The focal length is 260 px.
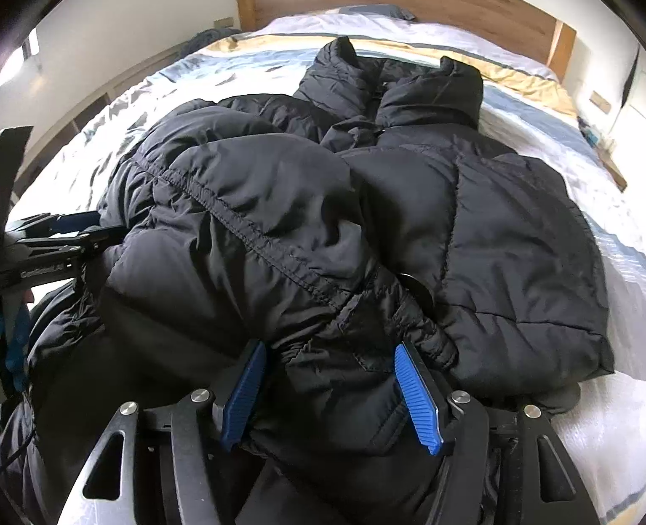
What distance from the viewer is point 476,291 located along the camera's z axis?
0.358 ft

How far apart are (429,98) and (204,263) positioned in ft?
1.085

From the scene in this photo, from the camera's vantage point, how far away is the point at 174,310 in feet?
0.365

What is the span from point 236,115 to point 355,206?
130 mm

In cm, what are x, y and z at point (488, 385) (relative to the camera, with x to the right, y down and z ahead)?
(7.7, 5.6, 9.3)

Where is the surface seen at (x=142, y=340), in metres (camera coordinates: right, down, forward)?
(-0.093, 0.038, 0.105)

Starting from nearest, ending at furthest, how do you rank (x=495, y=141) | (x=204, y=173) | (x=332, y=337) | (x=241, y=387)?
(x=241, y=387), (x=332, y=337), (x=204, y=173), (x=495, y=141)

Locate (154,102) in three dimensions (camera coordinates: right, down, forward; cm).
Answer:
(-47.5, -46.0, 51.0)

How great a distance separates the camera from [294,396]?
10.4 cm

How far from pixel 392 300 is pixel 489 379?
0.062 meters

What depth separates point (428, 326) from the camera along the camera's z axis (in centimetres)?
10.7

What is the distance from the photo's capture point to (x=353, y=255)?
0.110m

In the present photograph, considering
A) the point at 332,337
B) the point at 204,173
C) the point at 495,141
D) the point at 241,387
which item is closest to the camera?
the point at 241,387

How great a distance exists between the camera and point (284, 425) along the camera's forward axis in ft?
0.331

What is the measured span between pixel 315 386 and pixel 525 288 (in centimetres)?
11.6

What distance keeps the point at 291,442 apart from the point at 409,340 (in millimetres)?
72

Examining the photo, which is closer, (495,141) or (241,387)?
(241,387)

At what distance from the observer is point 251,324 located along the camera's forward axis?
0.372ft

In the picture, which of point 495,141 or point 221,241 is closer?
point 221,241

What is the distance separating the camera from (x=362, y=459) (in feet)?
0.292

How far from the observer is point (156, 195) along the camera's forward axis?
0.138 metres

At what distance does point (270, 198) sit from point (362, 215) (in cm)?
4.6

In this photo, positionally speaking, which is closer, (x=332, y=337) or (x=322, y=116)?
(x=332, y=337)
